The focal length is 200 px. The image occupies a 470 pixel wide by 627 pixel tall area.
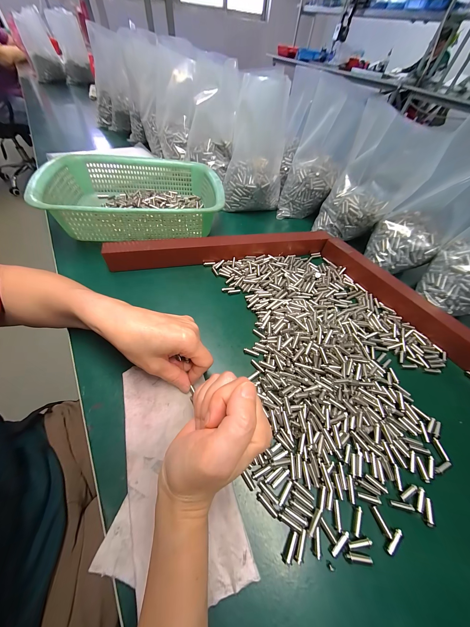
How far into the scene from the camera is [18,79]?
1261 mm

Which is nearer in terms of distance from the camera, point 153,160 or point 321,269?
point 321,269

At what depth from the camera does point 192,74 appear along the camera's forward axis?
470mm

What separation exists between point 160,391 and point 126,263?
214 mm

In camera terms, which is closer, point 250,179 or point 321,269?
point 321,269

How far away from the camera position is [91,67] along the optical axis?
1020 mm

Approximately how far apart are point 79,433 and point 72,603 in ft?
0.619

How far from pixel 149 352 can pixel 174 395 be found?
0.066m

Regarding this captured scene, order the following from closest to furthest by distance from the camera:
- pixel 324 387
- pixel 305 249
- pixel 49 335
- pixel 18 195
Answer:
pixel 324 387 → pixel 305 249 → pixel 49 335 → pixel 18 195

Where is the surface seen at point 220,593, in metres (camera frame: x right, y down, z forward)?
(-0.011, 0.200, 0.144)

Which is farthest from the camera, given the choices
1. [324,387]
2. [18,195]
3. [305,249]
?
[18,195]

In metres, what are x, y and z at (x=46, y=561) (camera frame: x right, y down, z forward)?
(-0.220, 0.288, 0.234)

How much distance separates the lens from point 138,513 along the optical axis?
167mm

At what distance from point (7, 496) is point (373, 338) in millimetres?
471

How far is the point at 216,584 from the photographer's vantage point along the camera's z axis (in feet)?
0.482

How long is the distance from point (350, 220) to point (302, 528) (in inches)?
17.96

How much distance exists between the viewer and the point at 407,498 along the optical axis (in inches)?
7.41

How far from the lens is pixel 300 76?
1.313 feet

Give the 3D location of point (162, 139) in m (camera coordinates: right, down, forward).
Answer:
(-0.192, -0.463, 0.535)

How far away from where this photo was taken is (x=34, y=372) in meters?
0.575

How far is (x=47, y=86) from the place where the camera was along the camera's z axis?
985mm

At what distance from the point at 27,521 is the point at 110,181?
564mm

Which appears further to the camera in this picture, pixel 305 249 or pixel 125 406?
pixel 305 249
